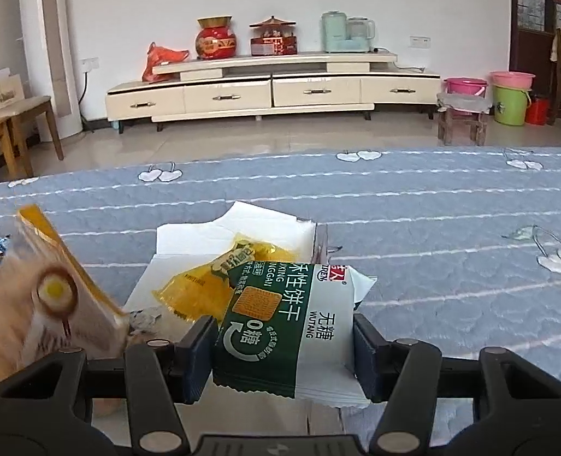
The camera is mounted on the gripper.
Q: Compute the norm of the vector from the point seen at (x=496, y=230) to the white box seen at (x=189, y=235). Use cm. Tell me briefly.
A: approx 29 cm
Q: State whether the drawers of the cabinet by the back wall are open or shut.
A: They are shut.
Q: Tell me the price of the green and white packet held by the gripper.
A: I can't tell what the packet cost from the photo.
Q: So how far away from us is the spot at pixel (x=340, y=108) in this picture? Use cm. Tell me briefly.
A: 237 cm or so.
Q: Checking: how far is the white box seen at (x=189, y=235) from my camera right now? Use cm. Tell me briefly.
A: 36 cm from the camera.
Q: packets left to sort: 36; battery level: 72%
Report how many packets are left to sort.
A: There are 36 packets left to sort.
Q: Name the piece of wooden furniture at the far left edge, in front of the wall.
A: A wooden chair or stool.
